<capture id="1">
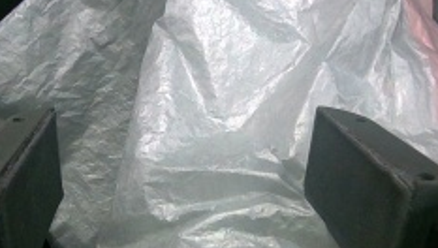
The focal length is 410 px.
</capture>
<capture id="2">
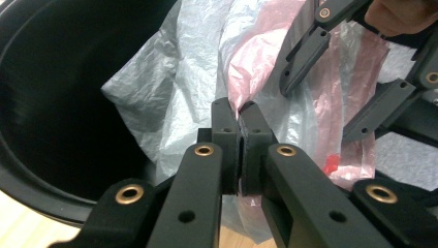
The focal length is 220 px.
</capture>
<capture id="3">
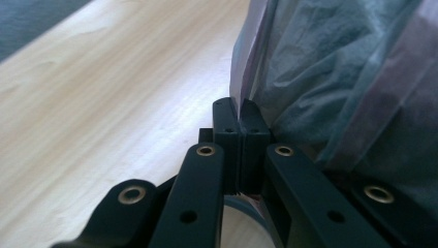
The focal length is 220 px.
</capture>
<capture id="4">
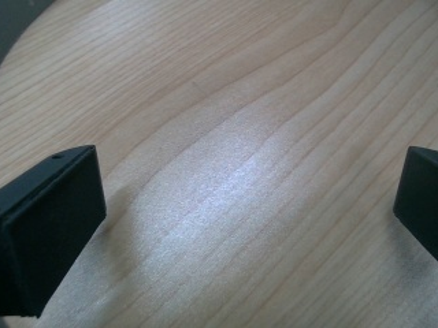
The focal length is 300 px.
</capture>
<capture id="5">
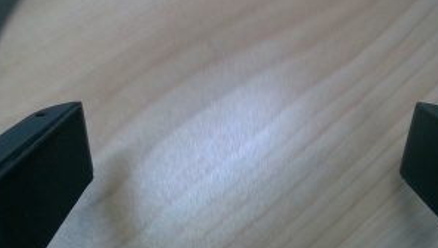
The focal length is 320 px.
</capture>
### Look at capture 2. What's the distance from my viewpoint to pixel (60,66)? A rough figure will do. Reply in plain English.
Estimated at 21 cm.

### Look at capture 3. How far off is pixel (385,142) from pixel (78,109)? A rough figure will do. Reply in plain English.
About 33 cm apart.

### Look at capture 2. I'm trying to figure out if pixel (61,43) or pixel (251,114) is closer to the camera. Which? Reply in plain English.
The nearer one is pixel (251,114).

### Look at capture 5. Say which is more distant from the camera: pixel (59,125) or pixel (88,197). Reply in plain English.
Pixel (88,197) is deeper.

